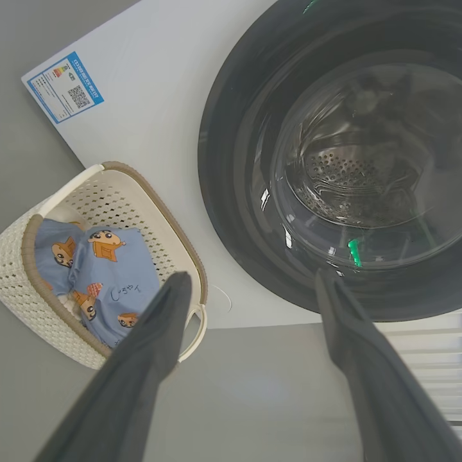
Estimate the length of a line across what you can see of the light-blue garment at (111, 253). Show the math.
Actual span ~ 13.1 cm
Opposite edges: (69, 293), (138, 229)
Span in the image = sqrt((138 - 69)**2 + (293 - 229)**2) = 94 px
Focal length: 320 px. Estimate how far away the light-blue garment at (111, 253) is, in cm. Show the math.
Distance from the camera = focal length * actual span / span in the image = 320 * 13.1 / 94 = 44.6 cm
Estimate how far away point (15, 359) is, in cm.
39.6
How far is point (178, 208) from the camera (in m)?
0.531
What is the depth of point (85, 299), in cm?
41.5
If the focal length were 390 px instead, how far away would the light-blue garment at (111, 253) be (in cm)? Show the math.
Distance from the camera = focal length * actual span / span in the image = 390 * 13.1 / 94 = 54.4 cm
